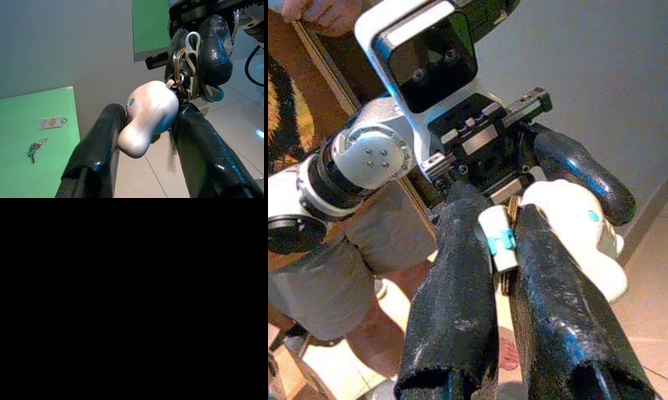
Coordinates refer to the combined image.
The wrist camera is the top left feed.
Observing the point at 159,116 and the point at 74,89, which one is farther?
the point at 74,89

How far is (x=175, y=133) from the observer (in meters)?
0.088

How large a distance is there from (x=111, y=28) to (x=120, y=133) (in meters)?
0.699

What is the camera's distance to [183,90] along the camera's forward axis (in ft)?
0.287

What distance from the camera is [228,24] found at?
14.2 centimetres

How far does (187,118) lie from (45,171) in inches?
18.21

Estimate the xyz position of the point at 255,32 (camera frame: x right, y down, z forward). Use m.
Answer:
(0.182, -0.098, 0.245)

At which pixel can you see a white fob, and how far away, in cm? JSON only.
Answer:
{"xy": [149, 116], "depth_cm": 7.8}

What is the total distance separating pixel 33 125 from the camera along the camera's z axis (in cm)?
55.1

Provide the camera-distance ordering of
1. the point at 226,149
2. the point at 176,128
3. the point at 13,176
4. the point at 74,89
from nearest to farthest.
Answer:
1. the point at 226,149
2. the point at 176,128
3. the point at 13,176
4. the point at 74,89

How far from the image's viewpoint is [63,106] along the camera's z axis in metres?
0.627

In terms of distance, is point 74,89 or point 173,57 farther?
point 74,89

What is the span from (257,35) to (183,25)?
18.0 cm

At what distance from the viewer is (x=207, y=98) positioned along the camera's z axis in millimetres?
94

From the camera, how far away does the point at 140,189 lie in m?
0.842

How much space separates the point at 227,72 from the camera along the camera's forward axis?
8.2cm

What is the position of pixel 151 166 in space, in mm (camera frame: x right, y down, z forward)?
(99, 374, 913)

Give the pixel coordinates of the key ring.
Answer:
[180,70]
